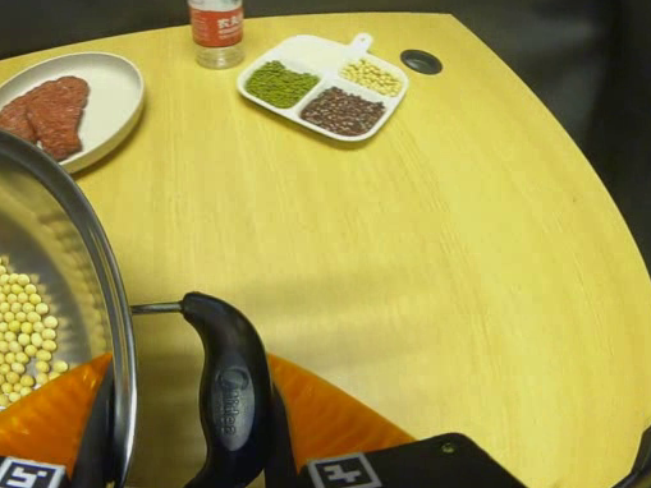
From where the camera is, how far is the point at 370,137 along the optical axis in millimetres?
397

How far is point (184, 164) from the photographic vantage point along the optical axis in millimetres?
357

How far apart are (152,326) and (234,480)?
20.2 centimetres

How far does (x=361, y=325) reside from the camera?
299 mm

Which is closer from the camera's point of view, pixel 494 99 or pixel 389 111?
pixel 389 111

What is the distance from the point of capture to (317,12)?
525 mm

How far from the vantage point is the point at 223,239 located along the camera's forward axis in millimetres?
323

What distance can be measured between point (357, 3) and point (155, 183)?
0.45 metres

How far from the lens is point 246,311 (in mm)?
295

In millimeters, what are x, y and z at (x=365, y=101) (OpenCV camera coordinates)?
(49, -162, 404)

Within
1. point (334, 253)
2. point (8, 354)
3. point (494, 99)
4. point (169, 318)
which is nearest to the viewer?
point (8, 354)

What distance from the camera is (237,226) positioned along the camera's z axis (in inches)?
12.99

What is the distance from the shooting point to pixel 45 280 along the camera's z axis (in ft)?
0.54

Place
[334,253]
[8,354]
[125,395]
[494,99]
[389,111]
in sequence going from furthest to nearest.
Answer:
[494,99], [389,111], [334,253], [8,354], [125,395]

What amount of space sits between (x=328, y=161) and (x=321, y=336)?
0.592ft

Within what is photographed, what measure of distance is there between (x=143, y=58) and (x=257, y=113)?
19.6 cm

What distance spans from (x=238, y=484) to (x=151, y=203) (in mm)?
292

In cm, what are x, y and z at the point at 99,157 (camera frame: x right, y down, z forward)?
(-20.7, -9.0, 32.9)

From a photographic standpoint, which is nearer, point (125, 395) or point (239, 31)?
point (125, 395)

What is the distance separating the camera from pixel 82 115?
36.5cm

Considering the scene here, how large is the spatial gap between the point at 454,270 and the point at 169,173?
0.27 meters

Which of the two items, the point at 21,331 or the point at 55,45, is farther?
the point at 55,45

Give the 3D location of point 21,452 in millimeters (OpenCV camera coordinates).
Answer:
(-61, 59, 64)
